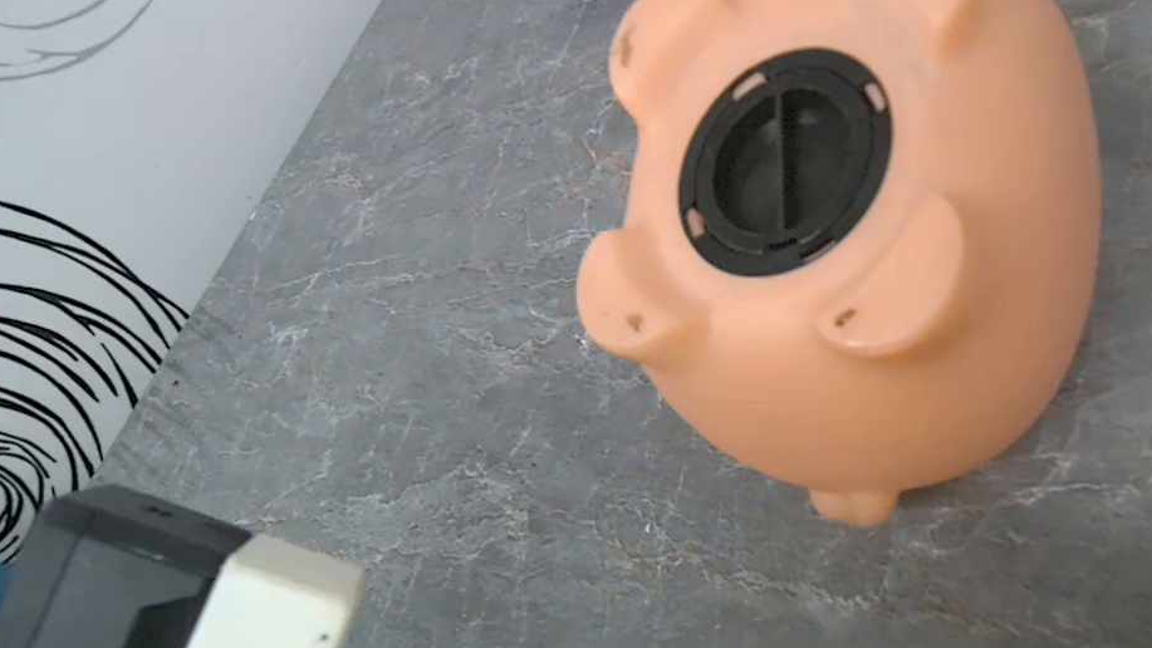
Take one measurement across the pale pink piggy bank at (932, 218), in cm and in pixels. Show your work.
Physical span ≈ 9.3 cm
Edges: (633, 175), (1096, 242)
Apparent span = √((1096 - 633)² + (242 - 175)²) = 468 px
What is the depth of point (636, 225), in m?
0.173
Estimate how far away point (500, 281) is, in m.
0.345
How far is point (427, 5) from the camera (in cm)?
49.5
